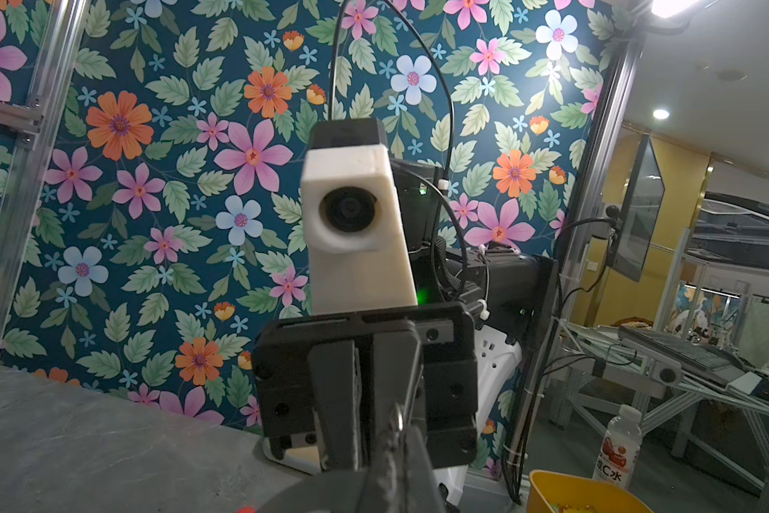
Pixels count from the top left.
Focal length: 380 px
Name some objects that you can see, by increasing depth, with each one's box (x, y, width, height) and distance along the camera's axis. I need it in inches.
1. black flat monitor: [607, 135, 58, 146]; 26.1 in
2. plastic bottle: [593, 404, 50, 85]; 30.4 in

